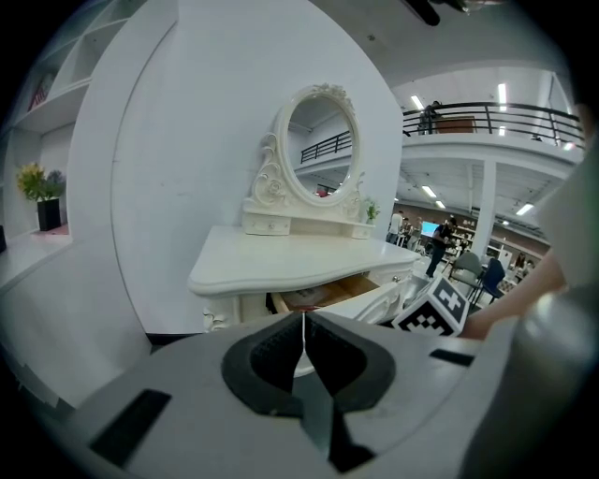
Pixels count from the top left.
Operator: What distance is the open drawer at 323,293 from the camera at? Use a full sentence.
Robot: The open drawer at 323,293 sits 449 millimeters from the camera.
